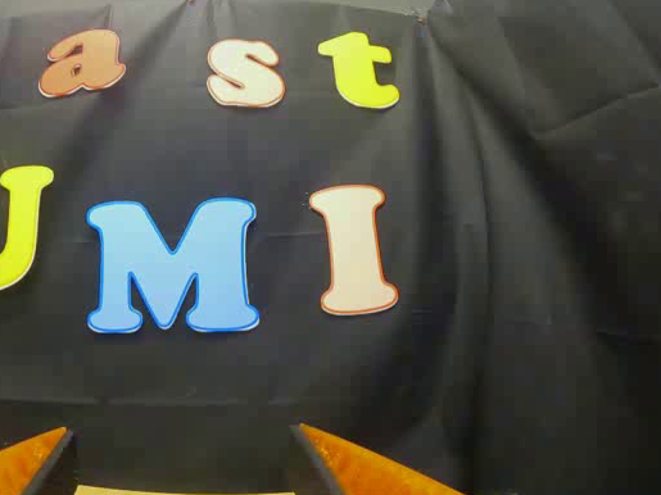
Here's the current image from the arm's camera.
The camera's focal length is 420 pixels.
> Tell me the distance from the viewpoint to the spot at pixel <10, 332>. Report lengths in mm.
614 mm
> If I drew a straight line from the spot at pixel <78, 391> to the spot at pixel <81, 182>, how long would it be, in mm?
480 mm
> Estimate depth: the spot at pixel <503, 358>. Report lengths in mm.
780 mm
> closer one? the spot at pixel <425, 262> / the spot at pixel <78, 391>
the spot at pixel <78, 391>
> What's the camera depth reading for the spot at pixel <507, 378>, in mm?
758 mm
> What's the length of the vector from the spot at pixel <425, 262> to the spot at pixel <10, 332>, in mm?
856 mm
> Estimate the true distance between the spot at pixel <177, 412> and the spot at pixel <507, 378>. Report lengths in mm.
650 mm
